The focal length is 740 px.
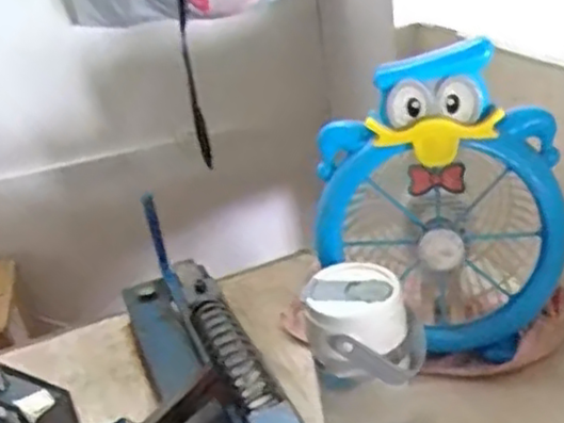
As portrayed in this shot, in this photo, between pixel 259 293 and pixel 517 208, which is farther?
pixel 259 293

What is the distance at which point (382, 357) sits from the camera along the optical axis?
0.575 meters

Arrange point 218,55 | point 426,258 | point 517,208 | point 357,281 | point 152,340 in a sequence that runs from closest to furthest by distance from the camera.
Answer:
1. point 357,281
2. point 426,258
3. point 517,208
4. point 152,340
5. point 218,55

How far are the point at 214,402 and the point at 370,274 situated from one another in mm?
177

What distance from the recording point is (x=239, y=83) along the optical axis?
3.788ft

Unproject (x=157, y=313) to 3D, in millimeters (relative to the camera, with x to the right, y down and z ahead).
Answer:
(-141, 116, 847)

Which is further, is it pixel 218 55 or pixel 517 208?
pixel 218 55

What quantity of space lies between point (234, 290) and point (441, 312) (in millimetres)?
272

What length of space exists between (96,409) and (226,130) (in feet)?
1.774

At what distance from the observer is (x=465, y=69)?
610 mm

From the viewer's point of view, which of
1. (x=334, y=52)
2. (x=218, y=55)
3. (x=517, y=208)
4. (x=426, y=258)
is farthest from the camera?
(x=334, y=52)

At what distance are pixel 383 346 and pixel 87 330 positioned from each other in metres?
0.469

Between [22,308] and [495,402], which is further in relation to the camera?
[22,308]

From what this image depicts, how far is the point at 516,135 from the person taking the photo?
0.643 m

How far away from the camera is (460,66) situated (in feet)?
2.002

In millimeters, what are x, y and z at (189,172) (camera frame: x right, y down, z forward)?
(-152, -65, 1233)

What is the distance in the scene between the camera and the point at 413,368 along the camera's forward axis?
596 millimetres

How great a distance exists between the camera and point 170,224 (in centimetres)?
125.3

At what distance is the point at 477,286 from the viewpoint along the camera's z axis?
0.785 meters

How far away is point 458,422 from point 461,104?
282 millimetres

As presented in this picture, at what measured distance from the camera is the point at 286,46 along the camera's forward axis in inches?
45.49

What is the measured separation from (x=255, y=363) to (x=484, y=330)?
275 mm

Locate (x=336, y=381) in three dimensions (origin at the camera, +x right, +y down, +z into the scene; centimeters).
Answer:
(4.5, 14.0, 60.7)
